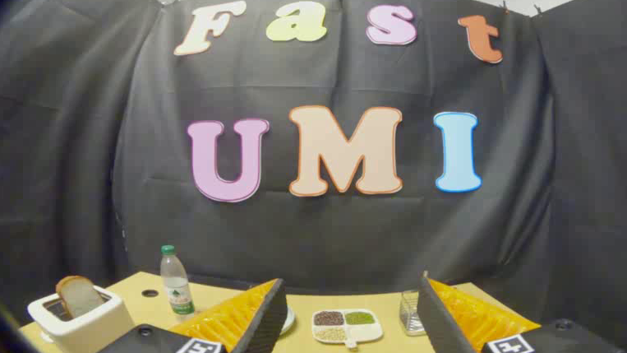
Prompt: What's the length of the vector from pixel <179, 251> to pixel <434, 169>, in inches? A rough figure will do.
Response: A straight line from pixel <179, 251> to pixel <434, 169> would be 38 inches long.

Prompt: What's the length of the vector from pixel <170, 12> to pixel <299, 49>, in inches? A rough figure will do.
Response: A straight line from pixel <170, 12> to pixel <299, 49> would be 30 inches long.

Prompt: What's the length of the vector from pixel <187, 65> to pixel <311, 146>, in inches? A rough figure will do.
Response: A straight line from pixel <187, 65> to pixel <311, 146> would be 25 inches long.

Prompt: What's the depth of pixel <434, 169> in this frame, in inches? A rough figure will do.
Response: Pixel <434, 169> has a depth from the camera of 32 inches.

